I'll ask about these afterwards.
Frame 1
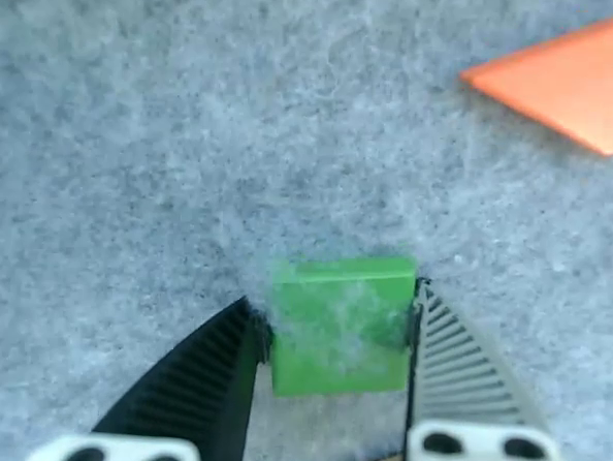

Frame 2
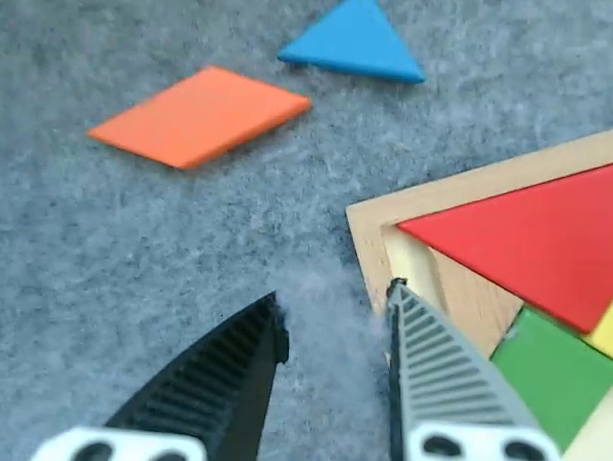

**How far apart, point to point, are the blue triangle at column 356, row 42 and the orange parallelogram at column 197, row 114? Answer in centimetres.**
5.5

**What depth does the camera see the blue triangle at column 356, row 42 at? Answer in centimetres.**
14.6

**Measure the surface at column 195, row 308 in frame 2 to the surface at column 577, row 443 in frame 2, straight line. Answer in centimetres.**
13.6

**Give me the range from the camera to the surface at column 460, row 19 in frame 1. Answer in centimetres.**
8.9

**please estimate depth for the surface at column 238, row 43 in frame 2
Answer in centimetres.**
15.8

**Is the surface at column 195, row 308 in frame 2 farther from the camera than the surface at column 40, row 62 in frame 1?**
yes

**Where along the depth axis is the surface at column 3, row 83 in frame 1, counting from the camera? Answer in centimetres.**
9.5

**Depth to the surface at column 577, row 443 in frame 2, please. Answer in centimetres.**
15.5

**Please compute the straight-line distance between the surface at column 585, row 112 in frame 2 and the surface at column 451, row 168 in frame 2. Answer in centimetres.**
4.6

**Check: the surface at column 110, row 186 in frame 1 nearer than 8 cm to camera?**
no

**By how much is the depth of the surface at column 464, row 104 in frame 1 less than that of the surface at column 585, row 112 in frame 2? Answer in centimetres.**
5.6

